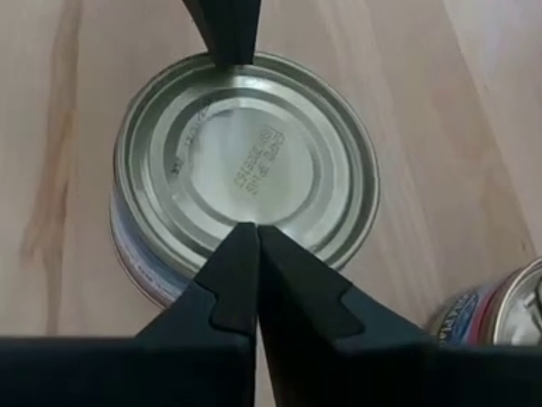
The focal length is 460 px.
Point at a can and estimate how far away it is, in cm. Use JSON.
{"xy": [245, 148], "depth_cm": 12.8}
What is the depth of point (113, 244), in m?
0.158
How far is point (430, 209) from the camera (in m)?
0.187
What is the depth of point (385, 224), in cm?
18.0
